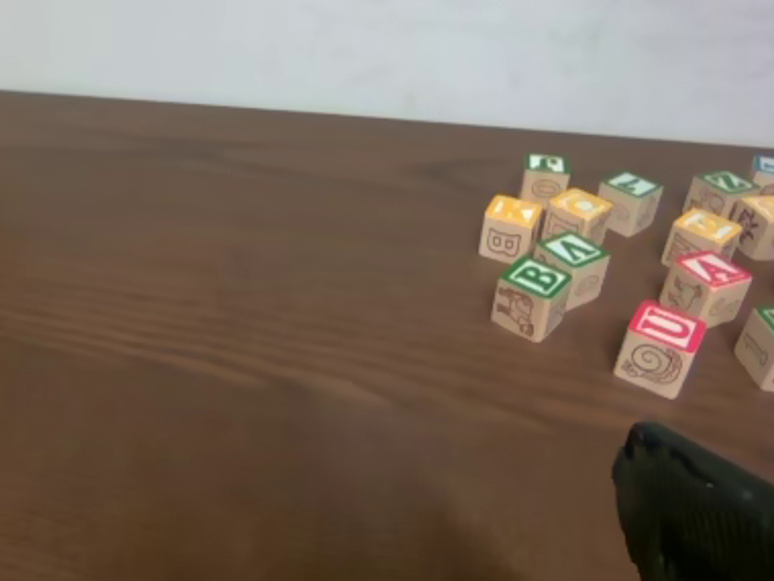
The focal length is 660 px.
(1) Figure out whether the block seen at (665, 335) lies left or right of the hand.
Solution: Right
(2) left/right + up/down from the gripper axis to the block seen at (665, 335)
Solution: Right 0.178m, then down 0.112m
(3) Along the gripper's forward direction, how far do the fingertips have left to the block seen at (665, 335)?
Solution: About 0.189m
